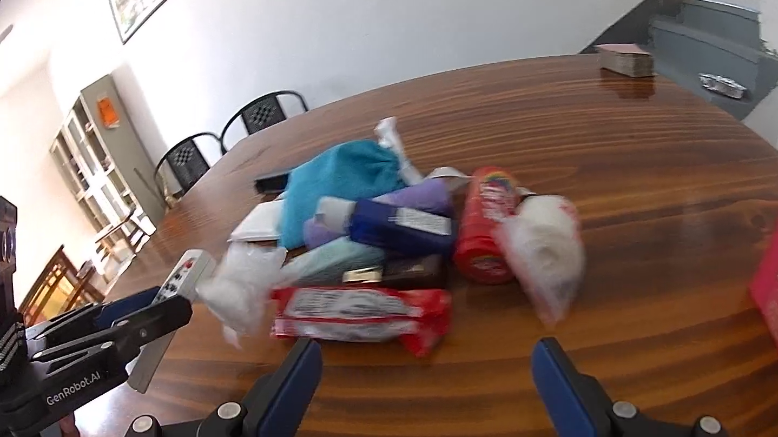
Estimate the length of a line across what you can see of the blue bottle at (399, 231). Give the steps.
Physical size ≈ 2.7 cm
Endpoints: (395, 251), (406, 208)
Size in the image = √((406 − 395)² + (251 − 208)²) = 44 px
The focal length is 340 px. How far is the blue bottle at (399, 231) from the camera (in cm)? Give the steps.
Depth = focal length × physical size / size in the image = 340 × 2.7 / 44 = 20.9 cm
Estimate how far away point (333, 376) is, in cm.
16.9
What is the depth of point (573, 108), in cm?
35.0
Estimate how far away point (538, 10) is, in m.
1.329
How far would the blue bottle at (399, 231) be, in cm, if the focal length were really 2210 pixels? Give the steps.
Depth = focal length × physical size / size in the image = 2210 × 2.7 / 44 = 135.6 cm
